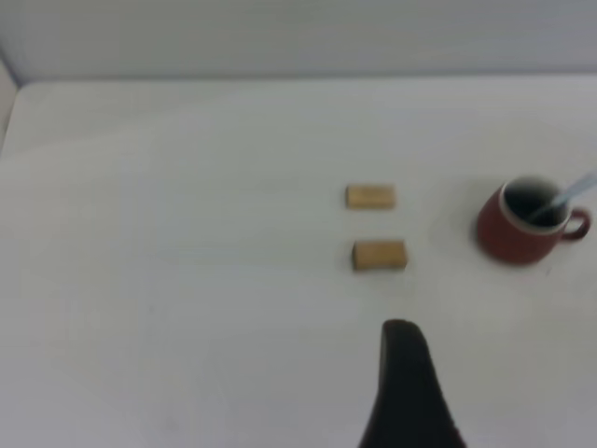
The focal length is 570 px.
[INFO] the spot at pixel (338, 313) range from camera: 25.9 inches
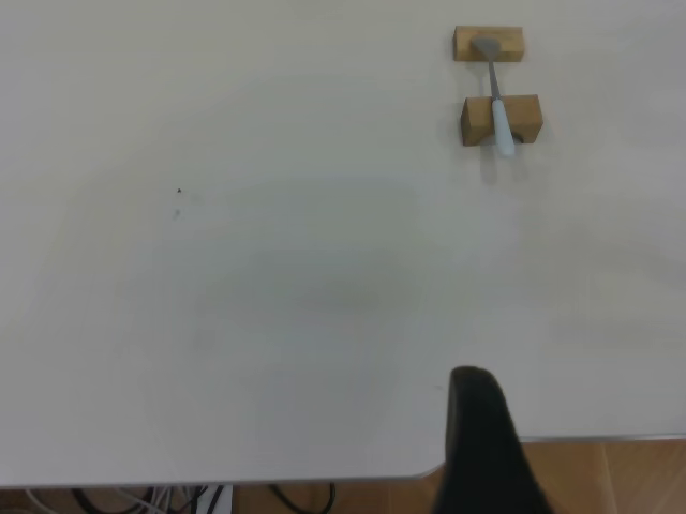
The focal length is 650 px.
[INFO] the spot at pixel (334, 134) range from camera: 22.5 inches
